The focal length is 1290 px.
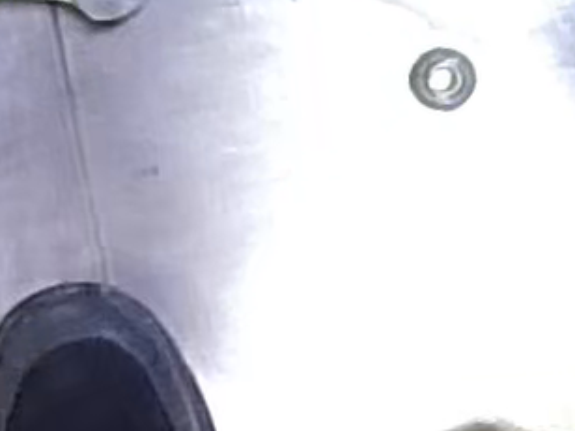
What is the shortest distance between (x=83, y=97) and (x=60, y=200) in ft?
0.147

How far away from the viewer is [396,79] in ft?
1.797

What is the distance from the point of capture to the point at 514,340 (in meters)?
0.554

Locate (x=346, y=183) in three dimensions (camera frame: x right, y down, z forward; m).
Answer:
(0.024, -0.013, 0.550)

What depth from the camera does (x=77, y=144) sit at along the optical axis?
54.1 centimetres

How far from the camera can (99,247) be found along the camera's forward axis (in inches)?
21.23

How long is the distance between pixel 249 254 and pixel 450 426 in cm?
11.1

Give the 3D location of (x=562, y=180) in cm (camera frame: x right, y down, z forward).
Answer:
(11.3, -1.4, 55.3)

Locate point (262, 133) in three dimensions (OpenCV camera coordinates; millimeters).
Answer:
(-11, -35, 546)

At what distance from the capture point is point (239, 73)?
54.6 cm

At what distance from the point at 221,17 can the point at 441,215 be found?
125 mm

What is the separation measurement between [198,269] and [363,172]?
80 millimetres

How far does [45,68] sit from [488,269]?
20.5cm

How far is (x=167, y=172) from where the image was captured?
21.41 inches

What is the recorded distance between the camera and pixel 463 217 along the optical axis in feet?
1.815

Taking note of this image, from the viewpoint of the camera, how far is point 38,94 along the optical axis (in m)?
0.542

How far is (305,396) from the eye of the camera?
1.802 ft
